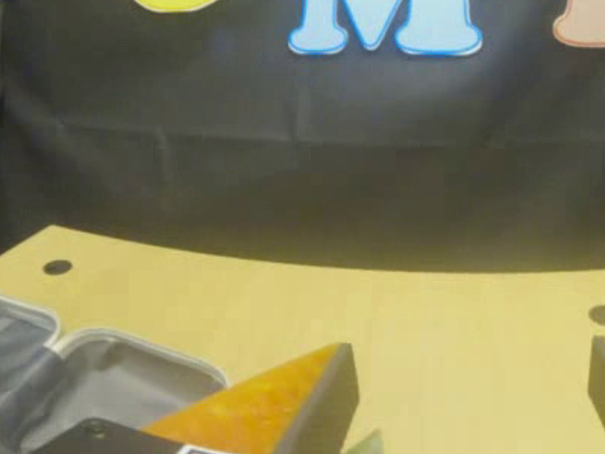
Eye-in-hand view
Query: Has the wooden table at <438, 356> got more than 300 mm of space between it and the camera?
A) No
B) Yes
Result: B)
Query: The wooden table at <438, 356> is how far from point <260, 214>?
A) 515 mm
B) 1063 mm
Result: A)
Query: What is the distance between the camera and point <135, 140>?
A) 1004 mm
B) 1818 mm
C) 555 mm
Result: A)
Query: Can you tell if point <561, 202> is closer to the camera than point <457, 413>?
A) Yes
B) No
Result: B)
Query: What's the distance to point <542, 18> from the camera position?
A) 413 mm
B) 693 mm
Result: B)
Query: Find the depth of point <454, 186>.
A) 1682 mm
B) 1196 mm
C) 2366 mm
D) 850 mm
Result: D)
